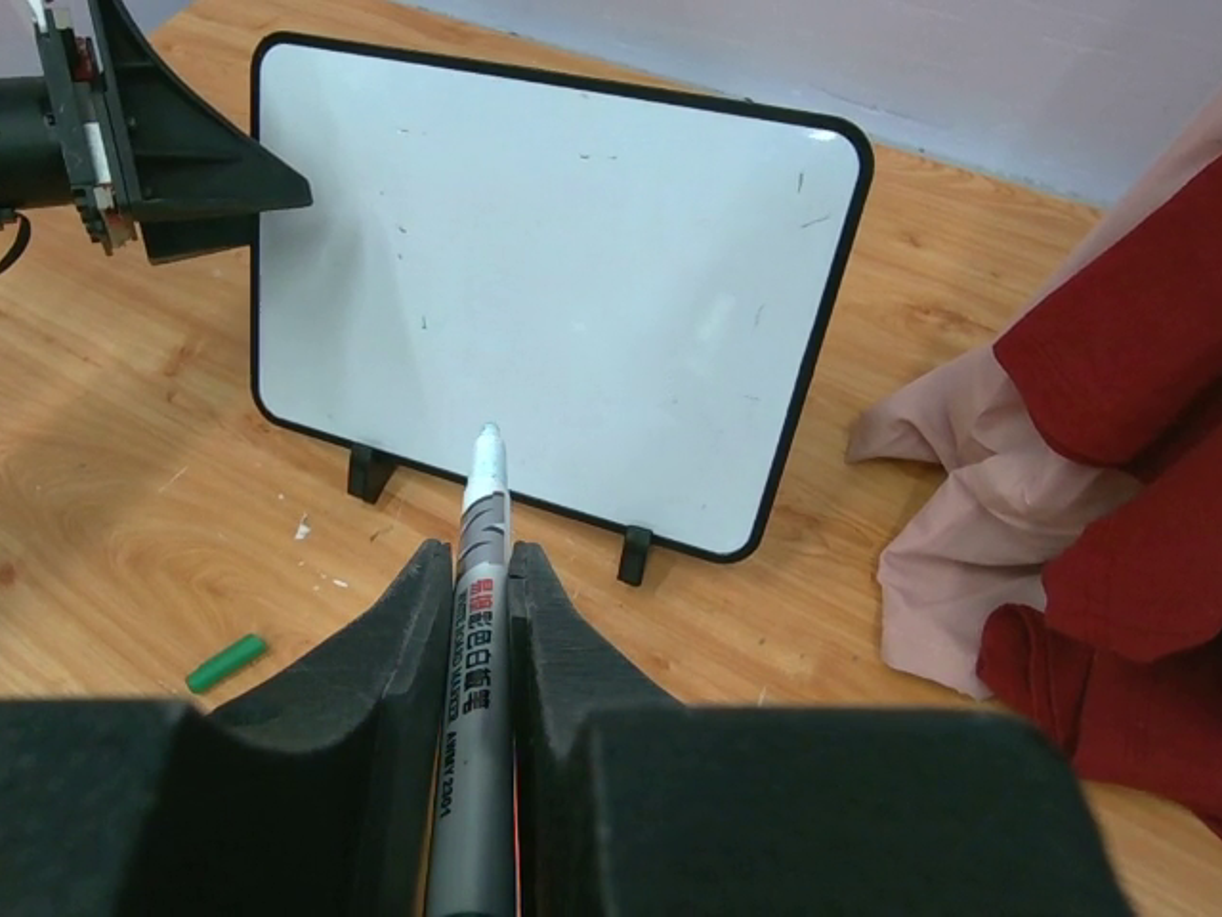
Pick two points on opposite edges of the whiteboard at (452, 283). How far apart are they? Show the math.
Actual size: about 28.7 cm
Endpoints: (256, 250), (817, 346)
Size in pixels = sqrt((817 - 256)^2 + (346 - 250)^2) = 569 px
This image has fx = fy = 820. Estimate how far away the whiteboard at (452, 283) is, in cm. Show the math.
Distance = focal length * actual size / size in pixels = 820 * 28.7 / 569 = 41.4 cm
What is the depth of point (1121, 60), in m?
0.518
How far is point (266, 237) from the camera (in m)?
0.433
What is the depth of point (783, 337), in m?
0.361
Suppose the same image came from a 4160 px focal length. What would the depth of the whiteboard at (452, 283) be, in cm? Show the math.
Distance = focal length * actual size / size in pixels = 4160 * 28.7 / 569 = 209.8 cm
